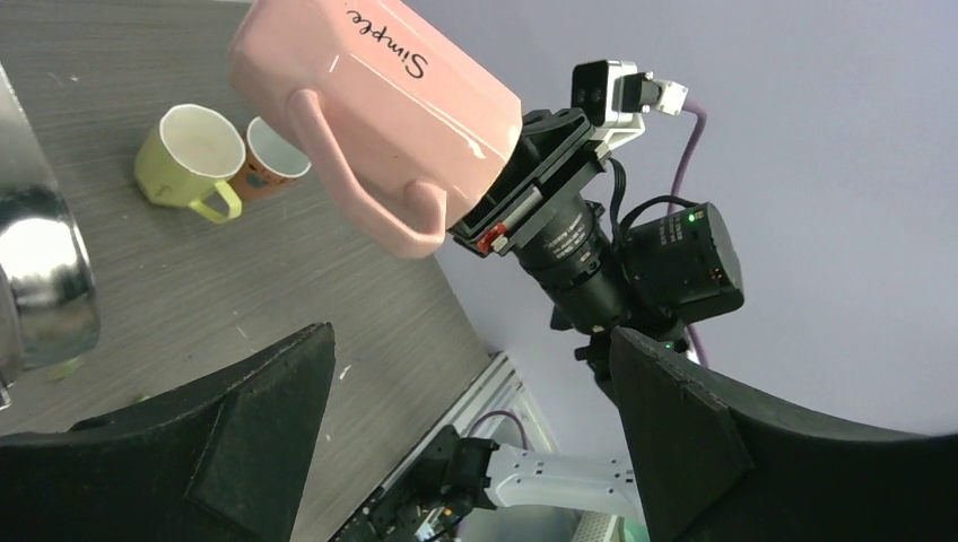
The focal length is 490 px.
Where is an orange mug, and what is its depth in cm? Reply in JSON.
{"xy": [277, 164], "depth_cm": 59.3}
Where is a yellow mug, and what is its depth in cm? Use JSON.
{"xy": [191, 157], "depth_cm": 52.9}
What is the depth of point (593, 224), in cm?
31.4
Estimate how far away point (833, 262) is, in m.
0.634
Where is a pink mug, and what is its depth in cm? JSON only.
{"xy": [364, 87], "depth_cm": 19.2}
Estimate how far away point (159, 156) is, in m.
0.481
